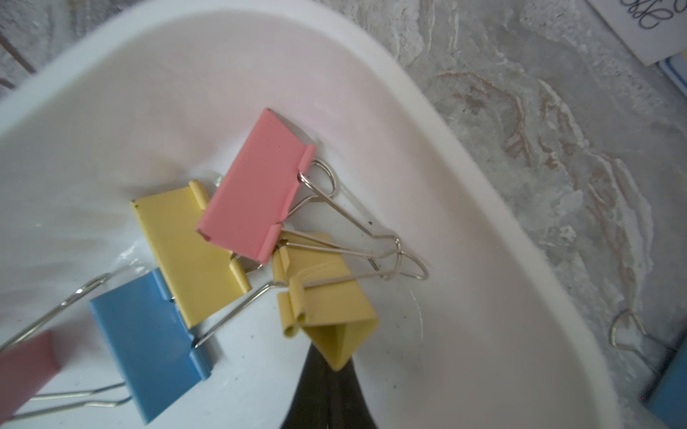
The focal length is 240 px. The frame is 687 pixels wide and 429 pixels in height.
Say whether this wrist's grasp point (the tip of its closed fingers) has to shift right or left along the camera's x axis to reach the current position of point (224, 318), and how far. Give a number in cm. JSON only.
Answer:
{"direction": "left", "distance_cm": 4.8}

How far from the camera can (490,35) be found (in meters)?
0.124

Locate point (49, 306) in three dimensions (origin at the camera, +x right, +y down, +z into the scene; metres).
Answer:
(-0.120, 0.038, 0.103)

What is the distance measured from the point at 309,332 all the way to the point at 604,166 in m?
0.168

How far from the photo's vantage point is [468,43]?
0.124 meters

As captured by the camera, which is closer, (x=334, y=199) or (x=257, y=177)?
(x=257, y=177)

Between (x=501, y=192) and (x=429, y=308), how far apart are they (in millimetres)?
66

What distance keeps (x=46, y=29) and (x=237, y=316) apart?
0.154 m

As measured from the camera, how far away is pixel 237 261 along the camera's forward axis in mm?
98

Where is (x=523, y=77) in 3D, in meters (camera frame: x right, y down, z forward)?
(0.101, -0.065, 0.125)

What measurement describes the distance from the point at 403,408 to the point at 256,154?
0.420ft

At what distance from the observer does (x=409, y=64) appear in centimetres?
12.1

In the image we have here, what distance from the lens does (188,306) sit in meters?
0.089

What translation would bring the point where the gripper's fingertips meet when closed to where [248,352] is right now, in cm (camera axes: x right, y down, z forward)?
(-3.8, 1.0, 1.6)

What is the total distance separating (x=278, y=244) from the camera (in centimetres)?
9.5

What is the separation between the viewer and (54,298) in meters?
0.103

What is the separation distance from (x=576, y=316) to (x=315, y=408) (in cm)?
14.4

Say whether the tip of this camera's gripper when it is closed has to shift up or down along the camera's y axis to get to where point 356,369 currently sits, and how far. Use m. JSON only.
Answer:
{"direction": "down", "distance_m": 0.020}

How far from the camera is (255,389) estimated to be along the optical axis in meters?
0.111

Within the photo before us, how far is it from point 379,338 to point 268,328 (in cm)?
5.3

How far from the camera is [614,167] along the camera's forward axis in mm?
125

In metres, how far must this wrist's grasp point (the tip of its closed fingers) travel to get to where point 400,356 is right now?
0.043

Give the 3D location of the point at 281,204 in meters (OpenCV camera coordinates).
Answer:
(-0.019, -0.003, 0.093)

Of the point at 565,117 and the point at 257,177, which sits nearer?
the point at 257,177

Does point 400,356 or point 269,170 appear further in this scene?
point 400,356
